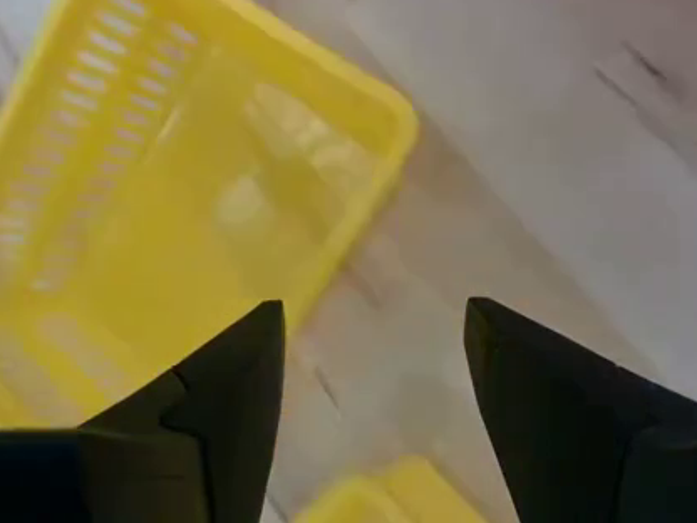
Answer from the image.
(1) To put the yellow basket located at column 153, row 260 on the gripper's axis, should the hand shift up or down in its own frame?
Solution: down
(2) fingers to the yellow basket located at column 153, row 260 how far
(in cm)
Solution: 12.4 cm
